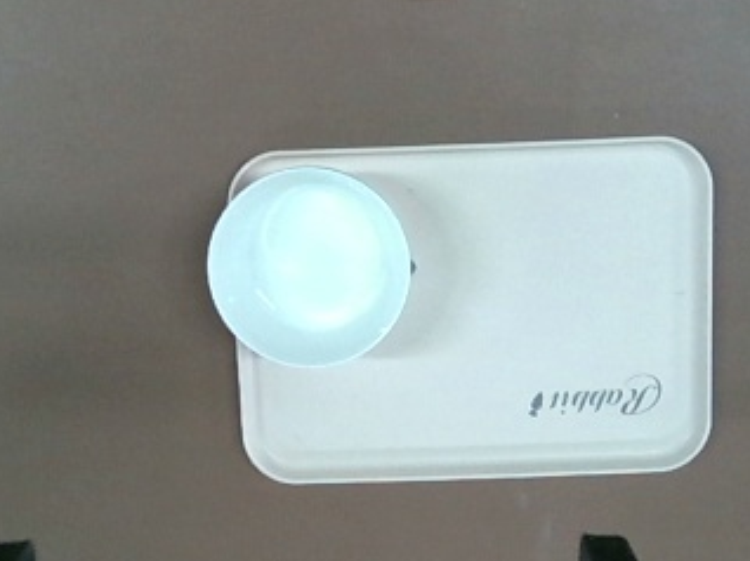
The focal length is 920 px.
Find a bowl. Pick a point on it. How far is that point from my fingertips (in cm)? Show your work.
Where the fingertips would meet: pixel (313, 556), depth ≈ 16.4 cm
Bowl: pixel (307, 260), depth ≈ 57.2 cm
Ahead = object depth - fingertip depth = 57.2 - 16.4 = 40.8 cm
Right of the fingertips ≈ -2.9 cm
Down from the fingertips ≈ -3.1 cm
Straight-line distance = √(ahead² + right² + down²) = √(40.8² + (-2.9)² + (-3.1)²) = 41.0 cm
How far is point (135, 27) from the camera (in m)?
0.576
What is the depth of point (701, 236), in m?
0.584
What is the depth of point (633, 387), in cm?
59.7
